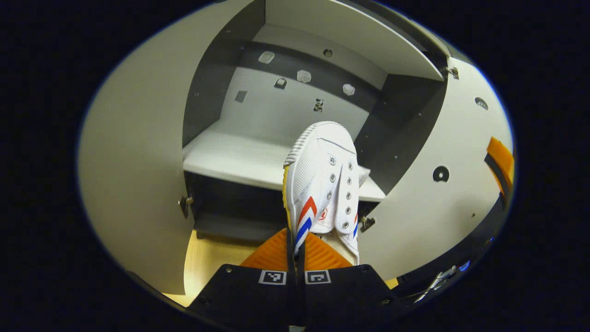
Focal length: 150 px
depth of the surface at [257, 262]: 77 millimetres.
